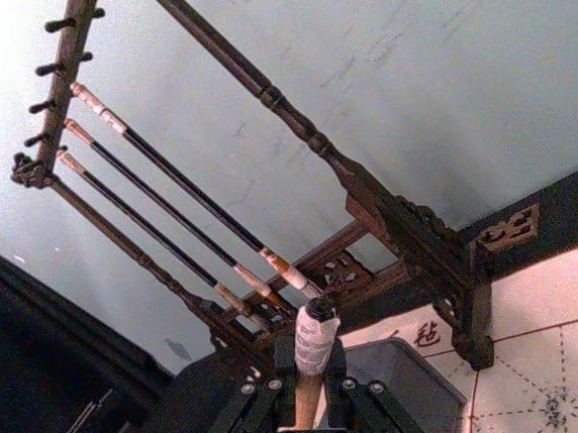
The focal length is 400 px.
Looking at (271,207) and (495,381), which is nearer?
(495,381)

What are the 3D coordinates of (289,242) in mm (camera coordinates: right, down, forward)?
(1, 33, 492)

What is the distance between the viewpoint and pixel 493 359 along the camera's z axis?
235 millimetres

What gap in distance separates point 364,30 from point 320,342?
25.4 cm

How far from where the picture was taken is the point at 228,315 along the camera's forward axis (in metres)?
0.407

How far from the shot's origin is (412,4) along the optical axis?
0.917ft

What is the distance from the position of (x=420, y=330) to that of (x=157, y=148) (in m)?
0.356

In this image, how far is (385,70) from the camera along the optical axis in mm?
315

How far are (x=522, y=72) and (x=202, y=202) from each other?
249 mm

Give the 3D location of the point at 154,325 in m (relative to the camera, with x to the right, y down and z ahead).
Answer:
(-0.285, 0.231, 0.837)

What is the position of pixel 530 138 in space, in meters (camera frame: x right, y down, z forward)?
(0.184, -0.059, 0.302)

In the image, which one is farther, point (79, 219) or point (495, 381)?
point (79, 219)

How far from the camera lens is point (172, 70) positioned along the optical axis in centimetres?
40.1

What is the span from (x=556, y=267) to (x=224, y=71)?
12.34 inches

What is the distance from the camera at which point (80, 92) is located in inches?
11.29

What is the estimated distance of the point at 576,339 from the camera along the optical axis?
0.664ft

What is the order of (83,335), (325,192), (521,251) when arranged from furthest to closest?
(83,335) → (325,192) → (521,251)

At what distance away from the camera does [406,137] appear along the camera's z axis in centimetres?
34.4

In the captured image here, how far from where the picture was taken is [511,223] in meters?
0.310

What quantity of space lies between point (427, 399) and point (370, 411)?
0.362 feet

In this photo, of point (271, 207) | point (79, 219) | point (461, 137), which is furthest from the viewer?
point (79, 219)

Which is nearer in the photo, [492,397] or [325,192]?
[492,397]

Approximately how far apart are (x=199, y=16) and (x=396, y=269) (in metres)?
0.208
